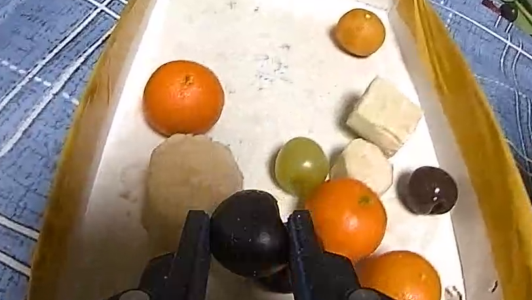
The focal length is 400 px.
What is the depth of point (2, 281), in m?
0.12
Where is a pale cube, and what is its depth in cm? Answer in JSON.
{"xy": [384, 115], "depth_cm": 19.5}
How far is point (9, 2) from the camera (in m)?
0.21
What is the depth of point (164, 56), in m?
0.22
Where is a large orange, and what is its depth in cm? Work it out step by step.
Location: (183, 96)
Opposite edges: (142, 98), (224, 98)
Apparent span = 224 − 142 = 82 px
Physical span ≈ 3.6 cm
Distance = focal length × physical span / apparent span = 400 × 3.6 / 82 = 17.6 cm
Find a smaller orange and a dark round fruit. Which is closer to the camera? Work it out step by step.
Smaller orange: pixel (359, 32), depth ≈ 25.0 cm
Dark round fruit: pixel (249, 232), depth ≈ 11.2 cm
Depths: 11.2 < 25.0
Closer to the camera: dark round fruit
